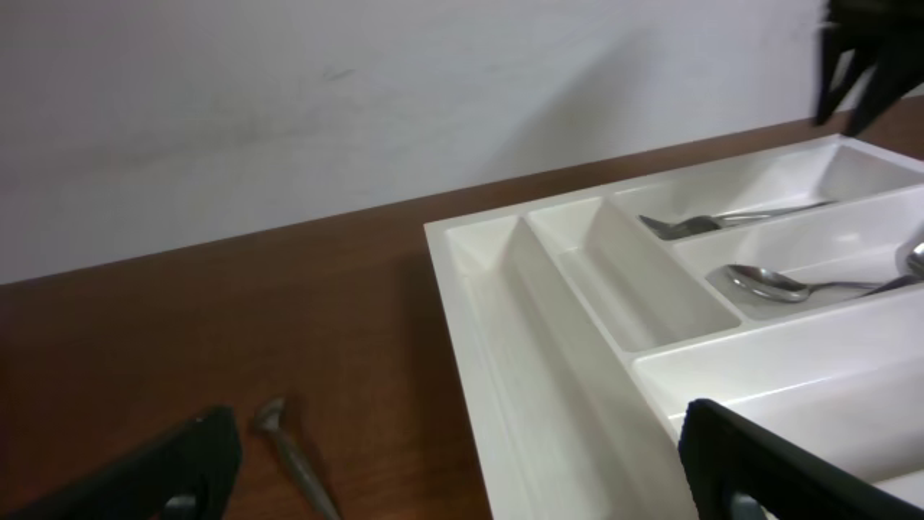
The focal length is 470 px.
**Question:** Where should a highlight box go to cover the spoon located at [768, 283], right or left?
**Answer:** right

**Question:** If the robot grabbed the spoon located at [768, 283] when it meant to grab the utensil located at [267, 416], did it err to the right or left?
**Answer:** right

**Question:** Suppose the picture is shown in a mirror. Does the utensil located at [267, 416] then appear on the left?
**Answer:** no

